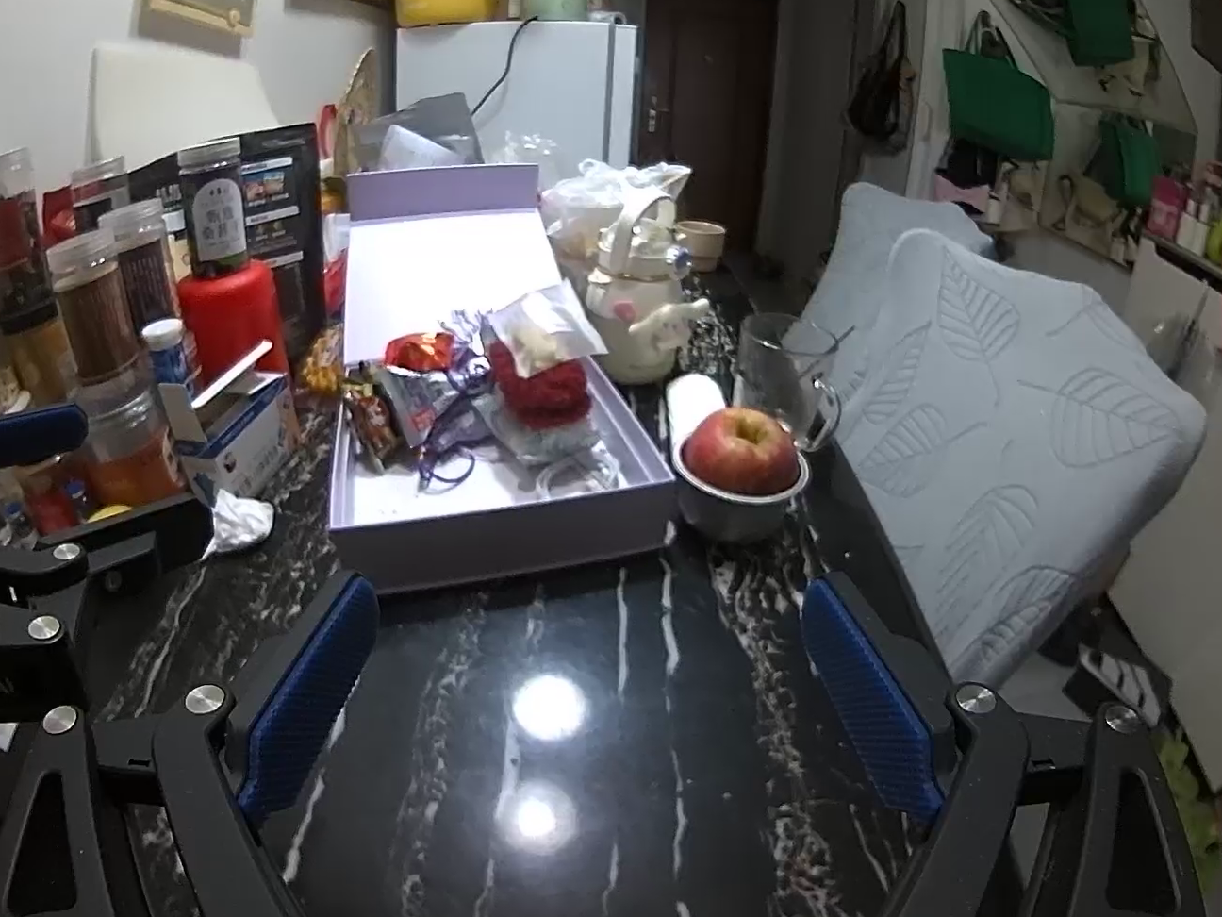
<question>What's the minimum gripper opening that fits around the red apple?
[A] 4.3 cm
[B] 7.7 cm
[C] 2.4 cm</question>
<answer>[B] 7.7 cm</answer>
